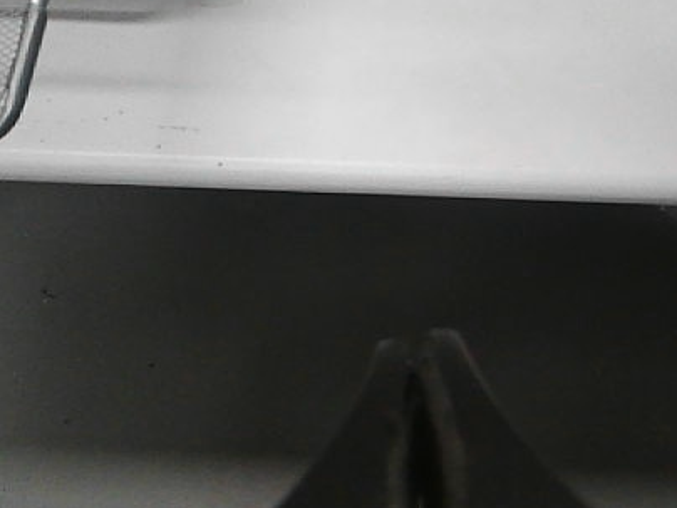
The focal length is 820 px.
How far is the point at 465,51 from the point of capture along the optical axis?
16.56 inches

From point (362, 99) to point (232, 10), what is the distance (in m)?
0.090

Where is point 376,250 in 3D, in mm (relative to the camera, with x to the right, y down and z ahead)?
(54, -5, 1175)

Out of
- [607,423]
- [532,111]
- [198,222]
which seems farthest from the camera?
[198,222]

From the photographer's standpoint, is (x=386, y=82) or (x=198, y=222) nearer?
(x=386, y=82)

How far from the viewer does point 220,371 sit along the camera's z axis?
114.6 cm

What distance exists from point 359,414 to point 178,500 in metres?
1.067

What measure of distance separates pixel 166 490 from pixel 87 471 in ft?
0.345

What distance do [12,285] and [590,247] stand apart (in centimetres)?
81.2

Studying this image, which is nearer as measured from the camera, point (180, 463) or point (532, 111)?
point (532, 111)

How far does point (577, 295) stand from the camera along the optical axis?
3.685ft

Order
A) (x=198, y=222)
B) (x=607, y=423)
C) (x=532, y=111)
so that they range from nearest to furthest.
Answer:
(x=532, y=111) → (x=607, y=423) → (x=198, y=222)

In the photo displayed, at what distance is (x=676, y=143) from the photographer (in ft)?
1.291

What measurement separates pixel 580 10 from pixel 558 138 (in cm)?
7.9

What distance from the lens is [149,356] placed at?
116.2 cm

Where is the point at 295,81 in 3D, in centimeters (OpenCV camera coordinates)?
(-2.2, -8.9, 42.3)

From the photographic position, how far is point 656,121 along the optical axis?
0.398m

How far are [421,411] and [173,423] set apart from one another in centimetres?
108.1

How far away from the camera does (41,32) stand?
314 millimetres

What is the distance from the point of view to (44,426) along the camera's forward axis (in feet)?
3.757

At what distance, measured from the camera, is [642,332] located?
3.600 ft

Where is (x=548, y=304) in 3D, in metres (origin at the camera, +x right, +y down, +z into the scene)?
(0.289, 0.070, 1.125)
